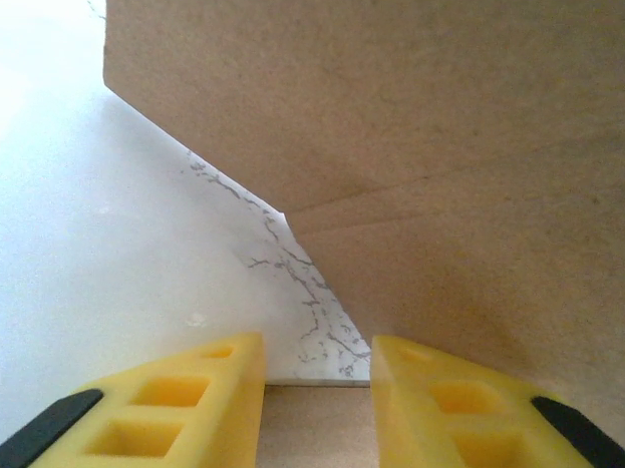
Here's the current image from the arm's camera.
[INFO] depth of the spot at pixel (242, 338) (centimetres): 8.6
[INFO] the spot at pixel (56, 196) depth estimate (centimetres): 7.7
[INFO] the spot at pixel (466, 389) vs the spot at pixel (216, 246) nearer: spot at pixel (466, 389)
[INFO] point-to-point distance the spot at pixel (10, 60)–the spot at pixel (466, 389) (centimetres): 10.5
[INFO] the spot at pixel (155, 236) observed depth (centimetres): 8.6
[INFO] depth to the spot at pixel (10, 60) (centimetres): 7.5
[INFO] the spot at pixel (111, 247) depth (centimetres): 8.1
